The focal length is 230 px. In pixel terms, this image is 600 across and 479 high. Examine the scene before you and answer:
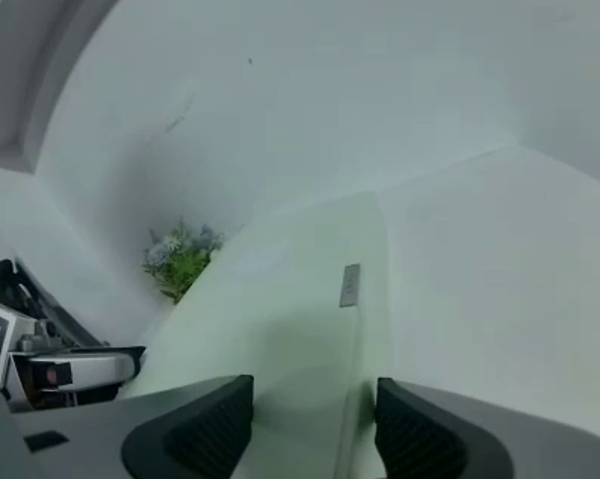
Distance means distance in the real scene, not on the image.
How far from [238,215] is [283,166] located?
0.452ft

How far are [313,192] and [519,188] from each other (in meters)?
0.312

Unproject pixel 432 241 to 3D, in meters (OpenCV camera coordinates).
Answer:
(0.145, -0.001, 0.226)

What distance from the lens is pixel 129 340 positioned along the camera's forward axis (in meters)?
0.634

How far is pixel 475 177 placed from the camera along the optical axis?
0.896ft

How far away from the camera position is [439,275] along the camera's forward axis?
0.613 feet

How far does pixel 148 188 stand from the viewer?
18.15 inches

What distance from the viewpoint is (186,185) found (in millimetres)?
443

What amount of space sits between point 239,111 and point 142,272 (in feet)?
1.811

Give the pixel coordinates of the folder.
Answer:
(283, 309)

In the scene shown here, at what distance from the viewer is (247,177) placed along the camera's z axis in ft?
1.364

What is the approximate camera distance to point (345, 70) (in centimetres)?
30.0

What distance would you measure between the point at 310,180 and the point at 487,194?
0.273 metres

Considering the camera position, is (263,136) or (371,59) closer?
(371,59)

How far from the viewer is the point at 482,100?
0.271 meters

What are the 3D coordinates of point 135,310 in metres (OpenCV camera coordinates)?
(-0.587, 0.234, 0.695)

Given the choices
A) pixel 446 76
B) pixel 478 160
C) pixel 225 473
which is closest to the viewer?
pixel 225 473
